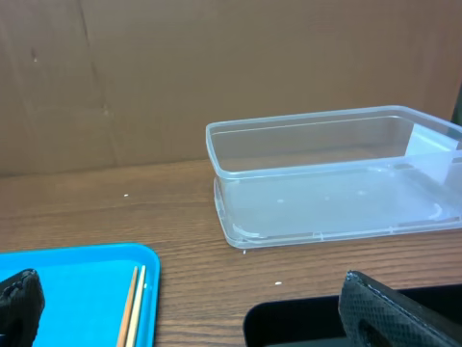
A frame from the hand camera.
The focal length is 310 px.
Tell me the along-axis distance from the gripper's tips to the black tray at x=289, y=326. A rough figure will do.
Answer:
about 4 inches
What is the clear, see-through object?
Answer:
It is an empty plastic container.
Before approaching the black tray at x=289, y=326, how far must I move horizontally and vertically to be lined up? A rough figure will do.
Answer:
right 3 inches, then down 6 inches
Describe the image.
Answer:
A clear plastic container, a blue tray holding two thin sticks and a black tray sit on a wooden surface in front of a brown backdrop, with dark gripper fingers at the lower edges.
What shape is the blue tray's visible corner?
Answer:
Rounded
